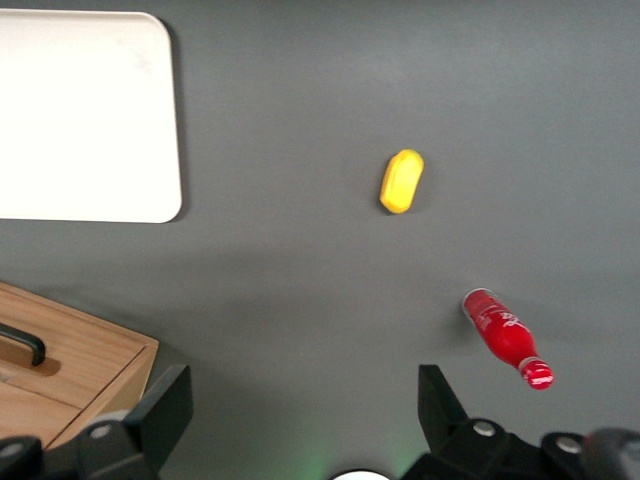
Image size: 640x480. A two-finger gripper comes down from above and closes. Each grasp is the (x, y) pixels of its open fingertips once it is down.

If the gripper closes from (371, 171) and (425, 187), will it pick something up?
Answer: Yes

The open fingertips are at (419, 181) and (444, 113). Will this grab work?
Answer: No

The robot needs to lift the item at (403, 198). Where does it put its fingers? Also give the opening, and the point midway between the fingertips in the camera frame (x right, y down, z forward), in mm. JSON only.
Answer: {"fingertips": [[376, 174], [419, 186]], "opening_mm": 59, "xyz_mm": [97, -79, 510]}

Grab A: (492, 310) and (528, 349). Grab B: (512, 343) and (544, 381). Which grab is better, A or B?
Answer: B

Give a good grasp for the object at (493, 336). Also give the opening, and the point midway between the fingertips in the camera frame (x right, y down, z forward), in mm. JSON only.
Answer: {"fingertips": [[507, 381], [544, 341]], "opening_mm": 60, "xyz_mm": [219, 132, 417]}

